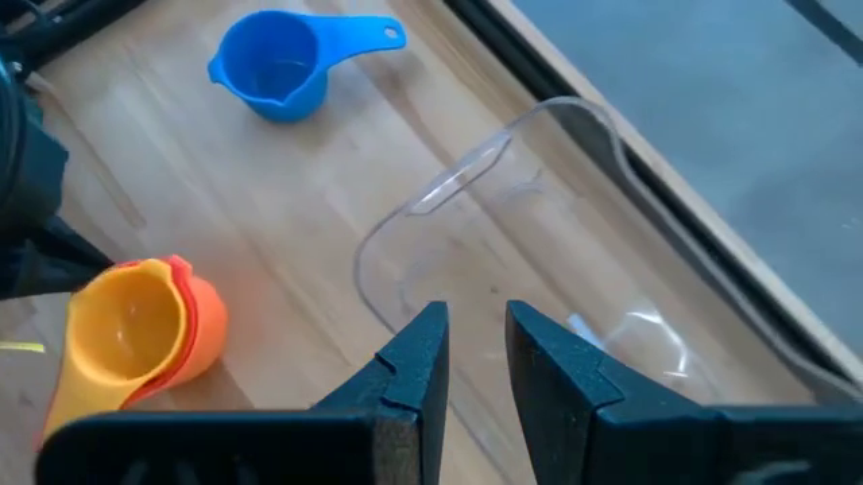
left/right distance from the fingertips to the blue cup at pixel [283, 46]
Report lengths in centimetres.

13.5 cm left, more or less.

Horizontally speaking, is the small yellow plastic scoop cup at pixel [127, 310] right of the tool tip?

no

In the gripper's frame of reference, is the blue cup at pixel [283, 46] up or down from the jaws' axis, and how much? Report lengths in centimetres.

Move the gripper 8.1 cm up.

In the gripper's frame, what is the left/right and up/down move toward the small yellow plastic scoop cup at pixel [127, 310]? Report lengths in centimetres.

Shift 21.6 cm left and 8.5 cm down.

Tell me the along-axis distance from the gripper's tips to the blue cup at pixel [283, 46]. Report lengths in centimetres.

28.3 cm forward.

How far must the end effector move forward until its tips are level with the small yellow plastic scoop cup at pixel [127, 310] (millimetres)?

Something like 155 mm.

